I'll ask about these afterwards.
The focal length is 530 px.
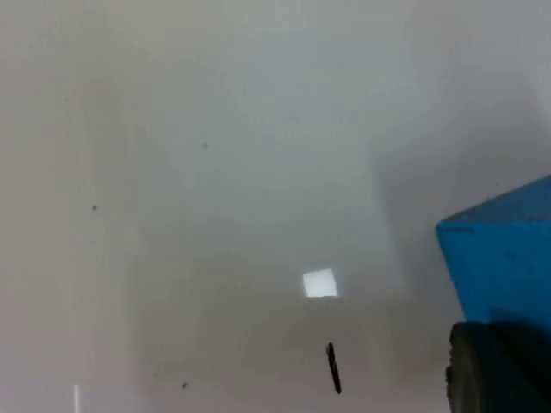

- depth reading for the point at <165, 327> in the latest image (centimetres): 12.7
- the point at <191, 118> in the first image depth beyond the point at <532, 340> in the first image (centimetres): 2.5
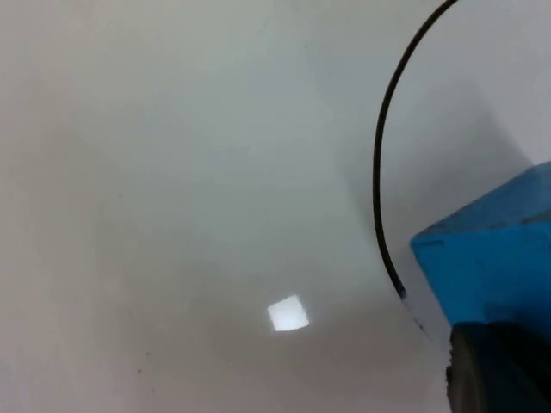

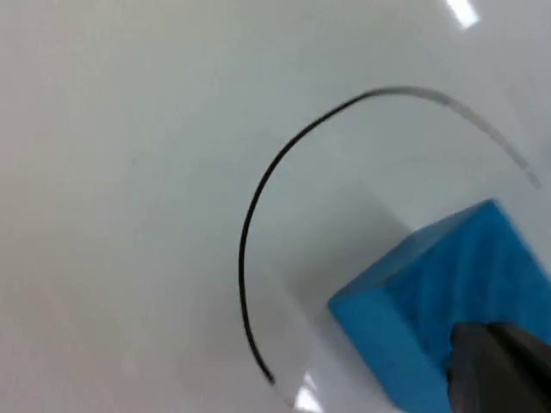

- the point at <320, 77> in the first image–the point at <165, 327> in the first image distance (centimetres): 7.5
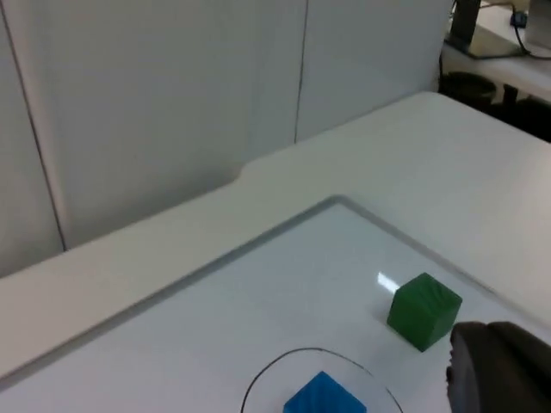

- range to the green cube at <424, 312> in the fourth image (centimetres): 53.1
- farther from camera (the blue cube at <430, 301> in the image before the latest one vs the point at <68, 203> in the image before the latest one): point at <68, 203> in the image before the latest one
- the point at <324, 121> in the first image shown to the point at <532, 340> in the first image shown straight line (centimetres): 7.1
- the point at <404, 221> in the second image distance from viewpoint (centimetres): 15.1
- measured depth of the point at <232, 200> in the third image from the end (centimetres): 14.0
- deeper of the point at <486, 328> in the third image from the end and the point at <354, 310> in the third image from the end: point at <354, 310> in the third image from the end
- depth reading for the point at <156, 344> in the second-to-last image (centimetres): 19.2
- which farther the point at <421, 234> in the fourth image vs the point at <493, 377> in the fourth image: point at <421, 234> in the fourth image
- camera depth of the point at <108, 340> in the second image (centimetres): 12.8
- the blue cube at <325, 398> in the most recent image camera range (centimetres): 43.7
